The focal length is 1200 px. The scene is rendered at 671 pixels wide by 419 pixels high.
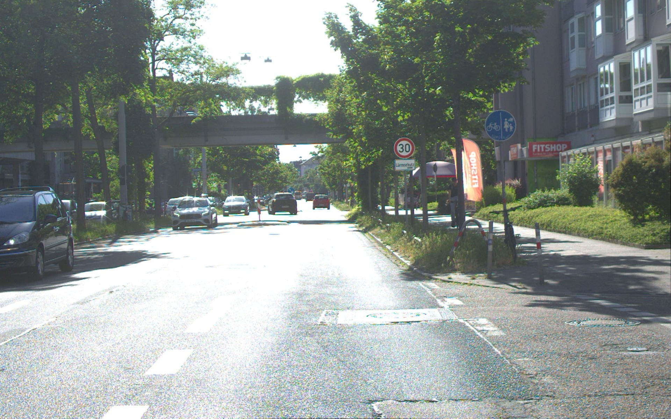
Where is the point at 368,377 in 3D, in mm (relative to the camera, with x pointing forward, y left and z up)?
(9489, -279, -1361)

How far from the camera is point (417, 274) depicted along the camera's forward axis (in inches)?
864

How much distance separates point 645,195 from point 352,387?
20.0 meters

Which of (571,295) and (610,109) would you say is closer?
(571,295)

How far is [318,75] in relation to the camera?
72.1m

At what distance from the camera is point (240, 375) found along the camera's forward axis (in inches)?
385

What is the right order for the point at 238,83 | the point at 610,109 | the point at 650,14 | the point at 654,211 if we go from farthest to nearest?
the point at 238,83
the point at 610,109
the point at 650,14
the point at 654,211

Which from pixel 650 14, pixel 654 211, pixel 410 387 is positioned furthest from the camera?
pixel 650 14

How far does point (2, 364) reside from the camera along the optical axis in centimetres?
1057

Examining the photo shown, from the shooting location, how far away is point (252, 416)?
26.0ft

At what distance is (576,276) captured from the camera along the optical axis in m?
19.6

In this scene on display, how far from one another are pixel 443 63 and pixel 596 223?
9.40m

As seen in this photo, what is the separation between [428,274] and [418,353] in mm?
11145

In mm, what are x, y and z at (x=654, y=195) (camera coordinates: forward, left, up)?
(27425, -7345, 214)

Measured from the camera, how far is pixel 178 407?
8122 mm

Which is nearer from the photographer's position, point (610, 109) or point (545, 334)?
point (545, 334)

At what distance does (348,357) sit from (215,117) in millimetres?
61829

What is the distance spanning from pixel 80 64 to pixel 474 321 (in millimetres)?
28825

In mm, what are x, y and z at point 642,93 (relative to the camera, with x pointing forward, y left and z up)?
(47917, -12356, 4448)

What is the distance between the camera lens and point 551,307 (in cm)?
1484

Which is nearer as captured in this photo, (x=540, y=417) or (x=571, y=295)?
(x=540, y=417)

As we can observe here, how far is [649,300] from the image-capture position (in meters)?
15.8

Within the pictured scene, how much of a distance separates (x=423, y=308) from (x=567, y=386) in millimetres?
5778
